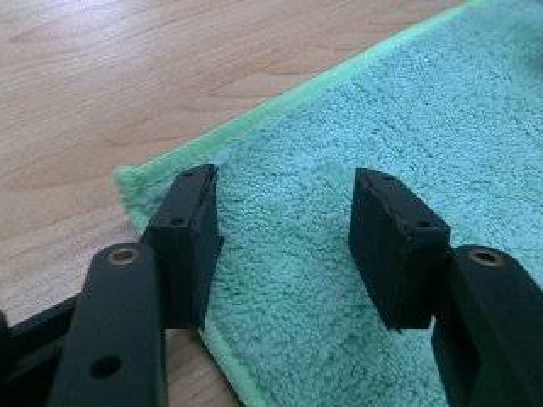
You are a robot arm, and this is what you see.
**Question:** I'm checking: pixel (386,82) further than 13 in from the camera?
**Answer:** nope

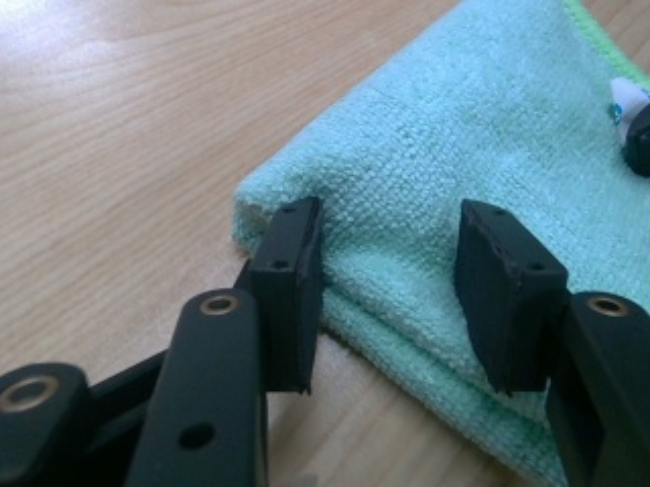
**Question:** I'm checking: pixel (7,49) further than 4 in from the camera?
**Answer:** yep

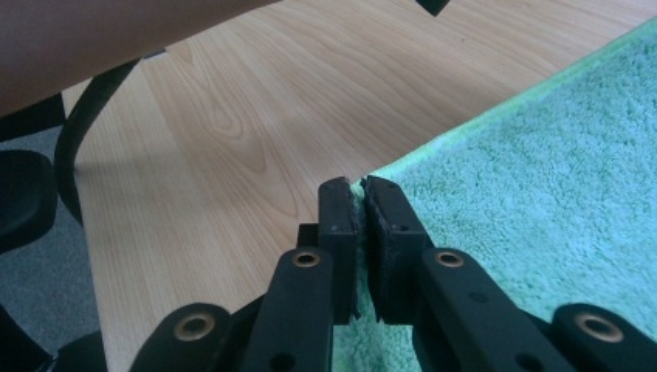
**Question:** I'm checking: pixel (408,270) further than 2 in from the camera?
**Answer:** yep

